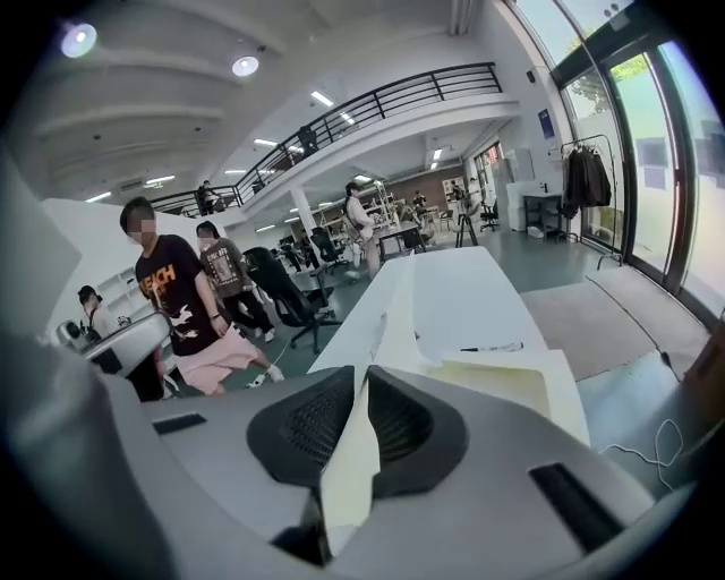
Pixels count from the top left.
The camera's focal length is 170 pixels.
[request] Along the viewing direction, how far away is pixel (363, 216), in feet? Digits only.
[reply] 7.9
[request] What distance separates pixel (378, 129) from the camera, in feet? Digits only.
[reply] 8.9
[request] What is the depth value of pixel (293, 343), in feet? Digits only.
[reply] 6.2
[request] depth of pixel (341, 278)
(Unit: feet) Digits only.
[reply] 12.0
